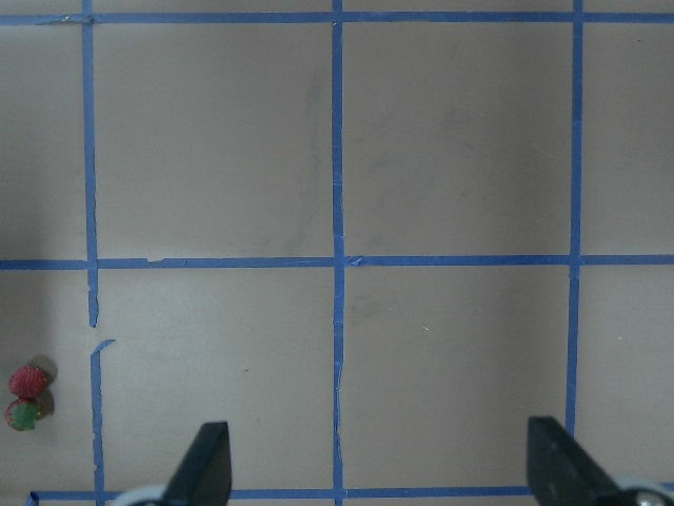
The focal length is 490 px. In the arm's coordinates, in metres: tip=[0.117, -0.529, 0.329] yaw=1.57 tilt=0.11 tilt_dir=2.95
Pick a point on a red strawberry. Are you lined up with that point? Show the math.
Red strawberry: pixel (28, 382)
Spot straight below the gripper: (347, 315)
Error right in the image ~ -0.310 m
Error up in the image ~ -0.057 m
Image right, in the arm's axes = (cos(yaw), sin(yaw)) = (cos(1.57), sin(1.57)) = (0.001, 1.000)
Image up, in the arm's axes = (-sin(yaw), cos(yaw)) = (-1.000, 0.001)
Move = error right * image right + error up * image up = -0.310 * (0.001, 1.000) + (-0.057) * (-1.000, 0.001) = (0.057, -0.310) m
New position = tip + move = (0.117, -0.529) + (0.057, -0.310) = (0.174, -0.839) m
Distance to move = sqrt(0.057**2 + (-0.310)**2) = 0.315 m
Lined up (within 0.02 m)? 0.315 >= 0.02, so no
